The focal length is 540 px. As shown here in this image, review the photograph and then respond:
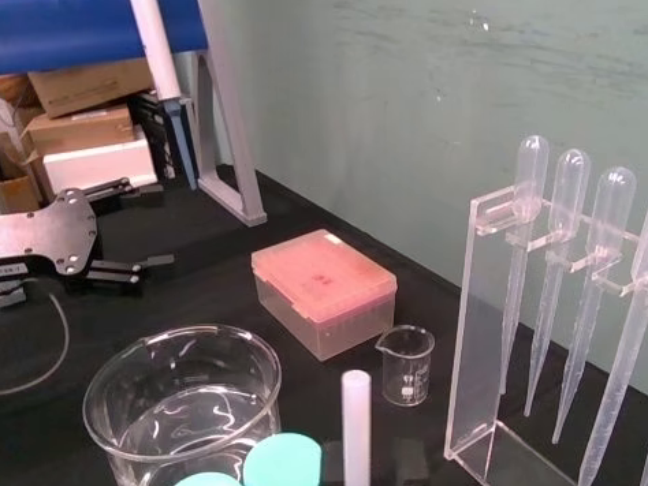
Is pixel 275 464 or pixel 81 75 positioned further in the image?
pixel 81 75

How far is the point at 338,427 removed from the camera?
0.386 m

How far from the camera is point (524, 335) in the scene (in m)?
0.473

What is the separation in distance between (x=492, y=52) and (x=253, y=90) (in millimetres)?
787

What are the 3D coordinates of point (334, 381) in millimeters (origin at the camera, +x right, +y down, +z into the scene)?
(8, 112, 430)

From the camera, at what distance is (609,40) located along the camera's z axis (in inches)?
23.80

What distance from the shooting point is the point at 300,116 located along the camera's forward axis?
1247 millimetres

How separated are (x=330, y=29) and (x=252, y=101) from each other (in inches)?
17.06

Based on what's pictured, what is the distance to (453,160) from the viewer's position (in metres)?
0.872

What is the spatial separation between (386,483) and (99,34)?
1.673 ft

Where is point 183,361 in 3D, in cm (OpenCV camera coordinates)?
(-8.1, 6.9, 31.1)

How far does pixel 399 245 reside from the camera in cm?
106.6

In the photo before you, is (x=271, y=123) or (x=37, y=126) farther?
(x=37, y=126)

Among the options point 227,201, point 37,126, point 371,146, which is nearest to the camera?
point 227,201

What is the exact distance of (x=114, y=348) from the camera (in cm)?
48.1

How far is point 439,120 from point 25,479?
0.734 m

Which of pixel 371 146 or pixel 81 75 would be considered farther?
pixel 81 75

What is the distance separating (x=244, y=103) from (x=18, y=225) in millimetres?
1138

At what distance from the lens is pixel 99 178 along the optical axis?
171.1cm

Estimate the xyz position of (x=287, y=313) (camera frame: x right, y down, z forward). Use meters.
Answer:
(-0.031, 0.062, 0.470)

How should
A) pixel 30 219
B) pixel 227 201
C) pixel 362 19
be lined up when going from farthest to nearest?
pixel 362 19
pixel 227 201
pixel 30 219

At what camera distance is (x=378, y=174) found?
1058 mm

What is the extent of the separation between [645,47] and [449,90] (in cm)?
30.2
